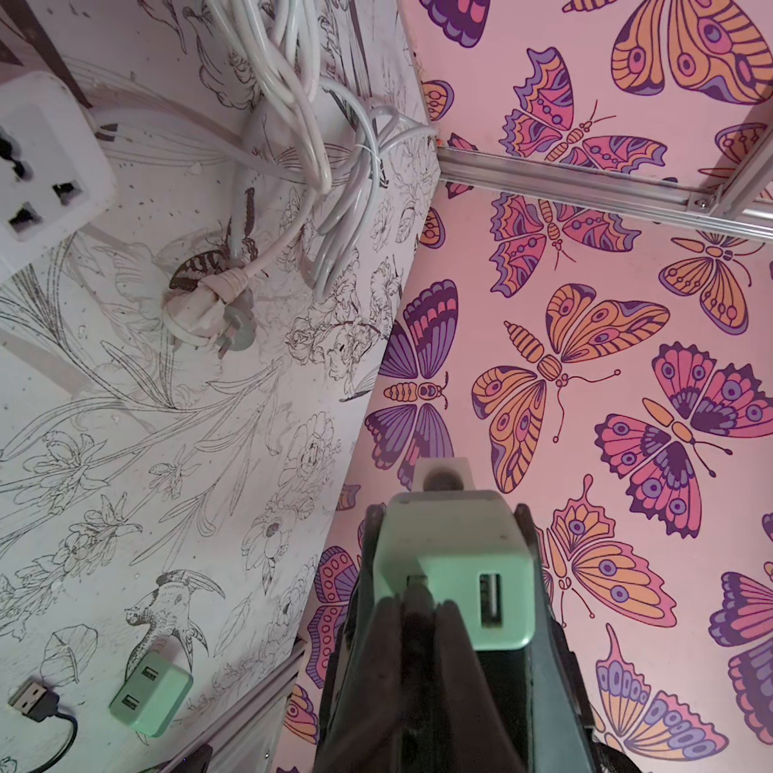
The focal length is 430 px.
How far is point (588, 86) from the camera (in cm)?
49.9
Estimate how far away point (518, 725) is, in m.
0.131
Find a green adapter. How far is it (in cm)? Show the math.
Pixel: (149, 699)
Opposite edges: (127, 680), (177, 711)
Span in pixels = √((177 − 127)² + (711 − 680)²) = 59 px
Real span ≈ 4.4 cm
Distance from the camera = focal length × real span ÷ span in pixels = 430 × 4.4 ÷ 59 = 32.1 cm
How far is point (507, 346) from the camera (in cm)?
65.6
